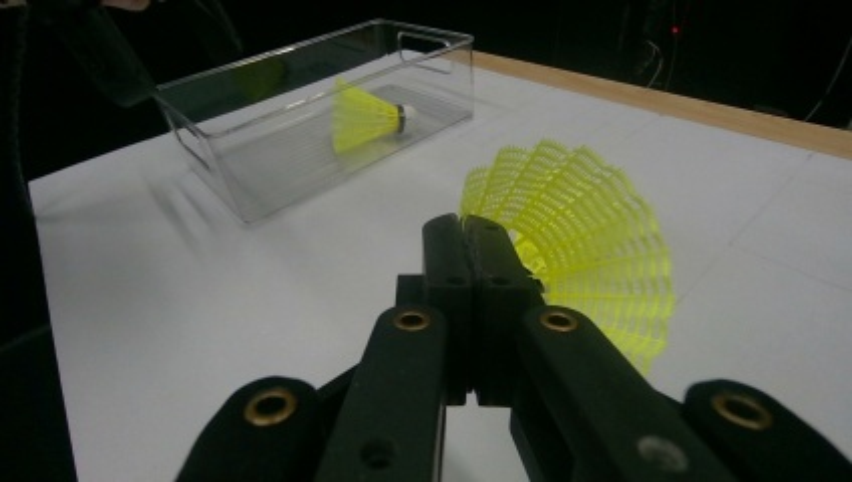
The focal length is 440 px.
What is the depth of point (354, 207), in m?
0.338
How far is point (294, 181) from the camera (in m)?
0.343
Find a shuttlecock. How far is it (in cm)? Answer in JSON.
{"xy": [368, 117], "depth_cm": 35.9}
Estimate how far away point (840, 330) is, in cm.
21.3
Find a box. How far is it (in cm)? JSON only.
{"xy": [280, 155], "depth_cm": 32.2}
